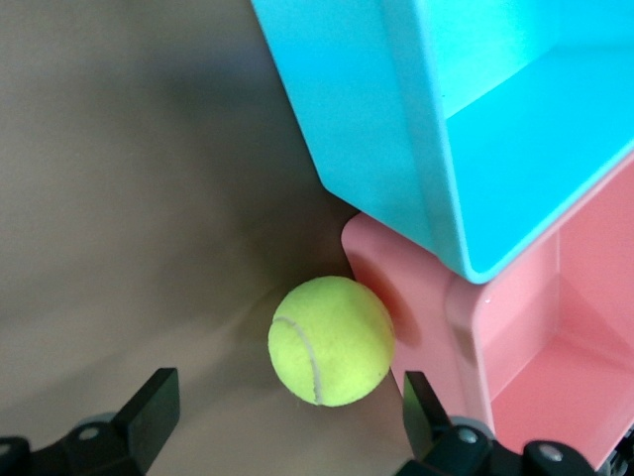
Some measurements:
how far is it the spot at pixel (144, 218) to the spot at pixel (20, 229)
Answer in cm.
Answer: Looks like 4.3 centimeters.
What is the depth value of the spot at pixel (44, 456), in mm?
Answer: It's 103 millimeters away.
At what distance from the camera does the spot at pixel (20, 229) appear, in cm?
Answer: Looks like 14.2 centimeters.
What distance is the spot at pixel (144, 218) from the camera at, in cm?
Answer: That's 16.5 centimeters.
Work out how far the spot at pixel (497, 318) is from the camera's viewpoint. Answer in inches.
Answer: Close to 14.3 inches.
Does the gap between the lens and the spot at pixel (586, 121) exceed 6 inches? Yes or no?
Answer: yes
